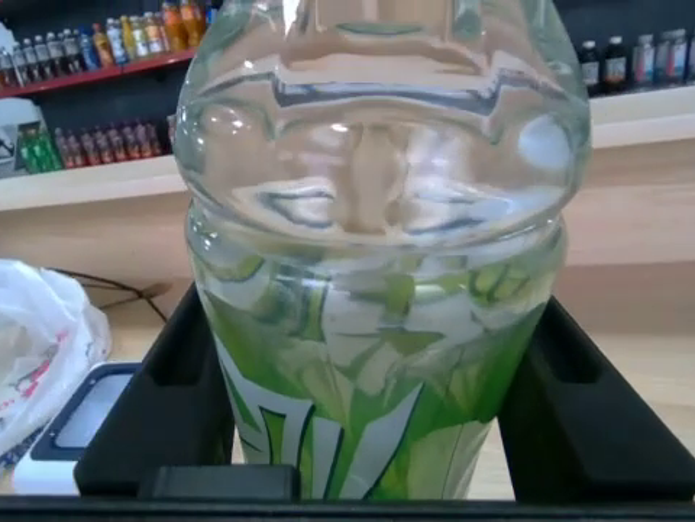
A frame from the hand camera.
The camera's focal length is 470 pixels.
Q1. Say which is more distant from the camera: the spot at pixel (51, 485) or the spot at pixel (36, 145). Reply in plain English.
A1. That's the spot at pixel (36, 145).

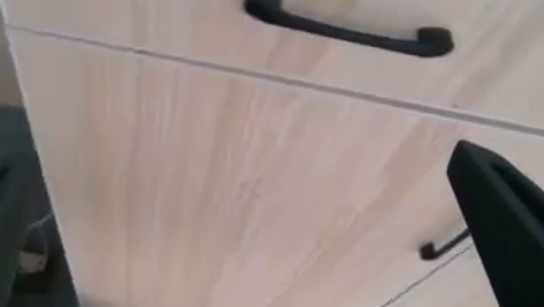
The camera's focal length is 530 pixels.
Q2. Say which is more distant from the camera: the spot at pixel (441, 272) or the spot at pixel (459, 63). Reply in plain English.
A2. That's the spot at pixel (441, 272).

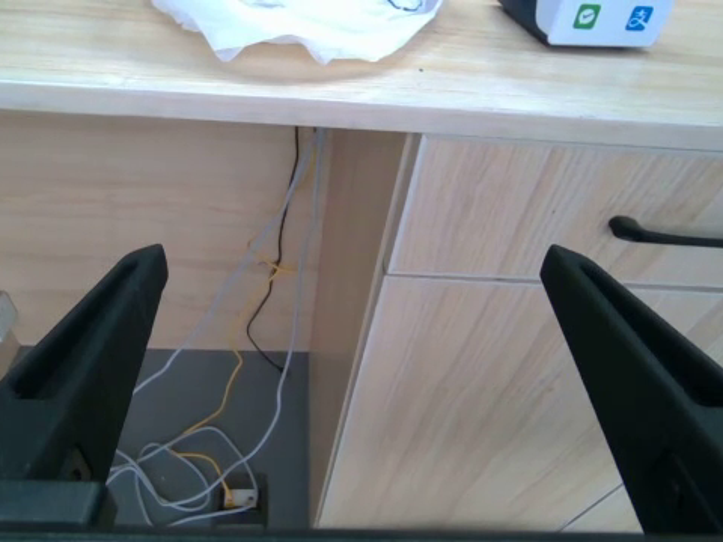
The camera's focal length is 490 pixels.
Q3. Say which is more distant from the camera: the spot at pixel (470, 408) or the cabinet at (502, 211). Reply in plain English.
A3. That's the spot at pixel (470, 408).

